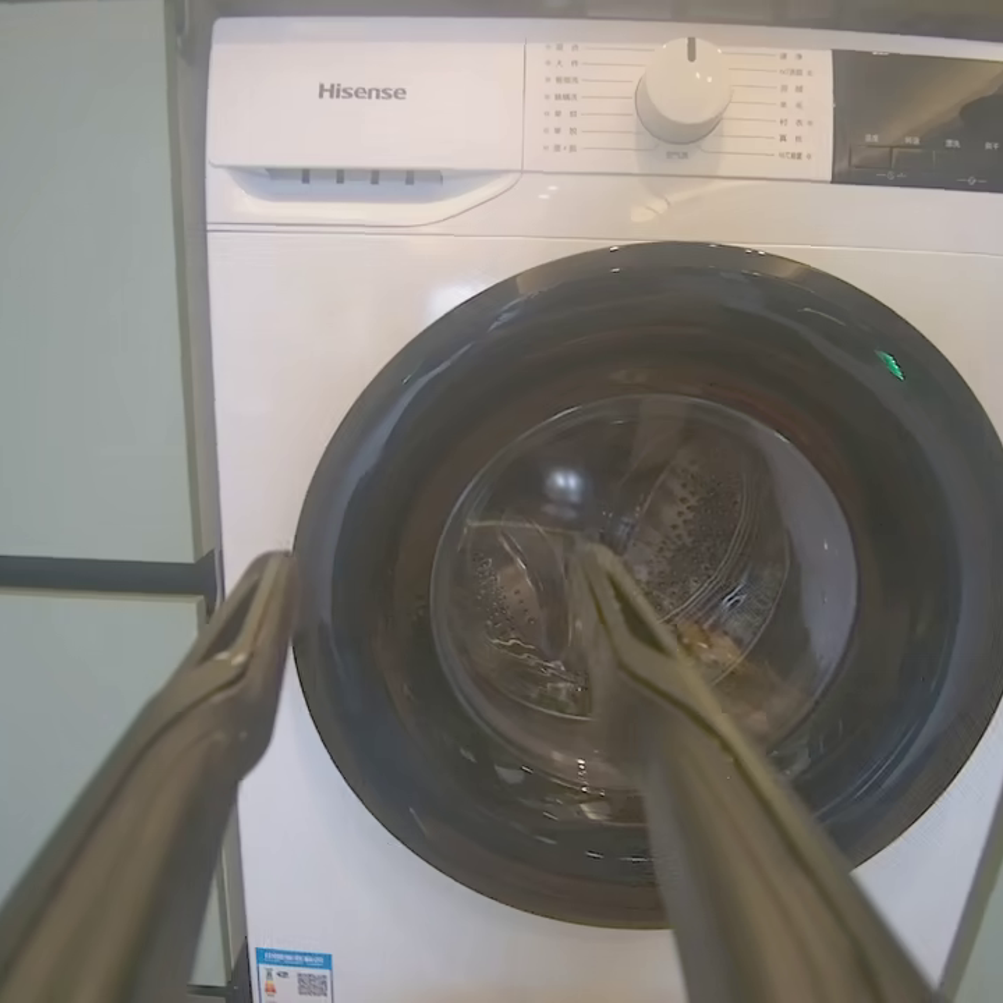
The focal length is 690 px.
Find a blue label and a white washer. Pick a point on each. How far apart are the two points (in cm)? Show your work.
Blue label: pixel (302, 959), depth ≈ 55.6 cm
White washer: pixel (438, 158), depth ≈ 42.7 cm
Gap in the image plane ≈ 60.9 cm
Depth gap = 55.6 - 42.7 = 12.9 cm
Total distance = sqrt(gap in the image plane^2 + depth gap^2) = sqrt(60.9^2 + 12.9^2) = 62.3 cm
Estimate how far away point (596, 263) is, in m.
0.403
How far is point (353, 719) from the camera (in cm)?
47.3
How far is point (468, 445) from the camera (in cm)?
44.6
